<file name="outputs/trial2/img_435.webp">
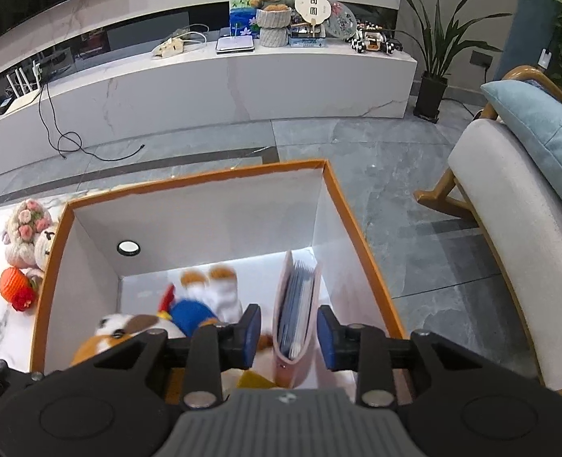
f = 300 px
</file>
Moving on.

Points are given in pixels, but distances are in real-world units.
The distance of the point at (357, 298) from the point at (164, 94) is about 114.4 centimeters.
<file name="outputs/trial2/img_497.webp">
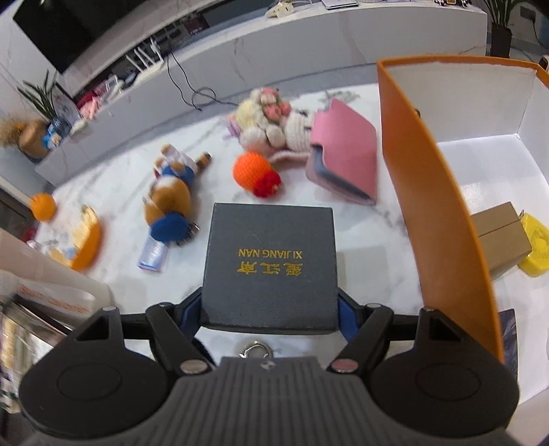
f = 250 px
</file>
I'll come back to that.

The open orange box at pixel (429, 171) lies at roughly 12.7 centimeters from the camera.
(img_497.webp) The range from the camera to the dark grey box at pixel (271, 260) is 12.1 centimeters.
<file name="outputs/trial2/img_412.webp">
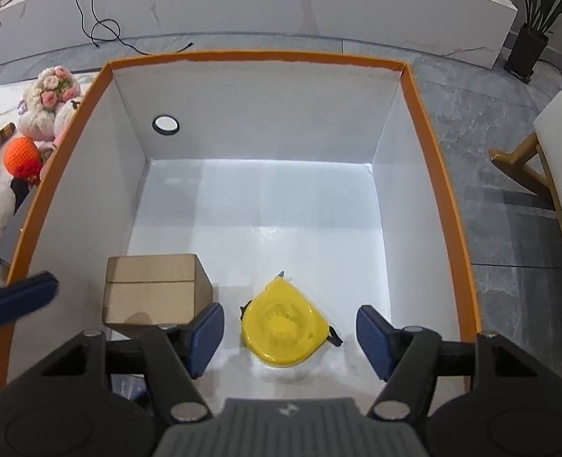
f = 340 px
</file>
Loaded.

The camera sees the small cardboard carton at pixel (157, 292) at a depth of 18.6 centimeters.
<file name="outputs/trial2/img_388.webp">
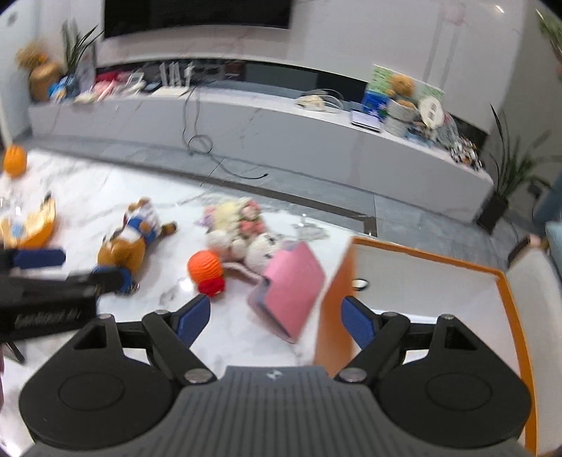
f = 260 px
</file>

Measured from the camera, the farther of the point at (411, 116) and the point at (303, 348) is the point at (411, 116).
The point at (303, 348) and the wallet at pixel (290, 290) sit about 6.9 centimeters from each other.
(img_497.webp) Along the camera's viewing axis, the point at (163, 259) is 30.1 centimeters out.
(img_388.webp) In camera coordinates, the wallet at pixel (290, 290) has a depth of 27.5 centimeters.
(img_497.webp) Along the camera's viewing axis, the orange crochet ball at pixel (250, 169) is 25.9 centimeters out.
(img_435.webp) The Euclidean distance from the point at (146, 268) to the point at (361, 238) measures 21.2 centimeters.
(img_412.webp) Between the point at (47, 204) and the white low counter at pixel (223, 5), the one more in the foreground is the point at (47, 204).
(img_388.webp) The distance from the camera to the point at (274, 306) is 25.3 centimeters.
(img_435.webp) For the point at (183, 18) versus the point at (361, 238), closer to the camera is the point at (361, 238).
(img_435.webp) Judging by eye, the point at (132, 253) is 25.9 centimeters from the camera.
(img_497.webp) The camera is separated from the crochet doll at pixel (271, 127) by 25.6 centimeters.
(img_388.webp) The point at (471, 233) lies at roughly 115.0 centimeters from the camera.
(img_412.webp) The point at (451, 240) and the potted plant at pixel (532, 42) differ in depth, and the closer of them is the point at (451, 240).
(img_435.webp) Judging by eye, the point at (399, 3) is 103.3 centimeters from the camera.
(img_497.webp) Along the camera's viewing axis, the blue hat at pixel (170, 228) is 26.7 centimeters out.
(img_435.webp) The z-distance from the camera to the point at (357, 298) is 19.9 centimeters.
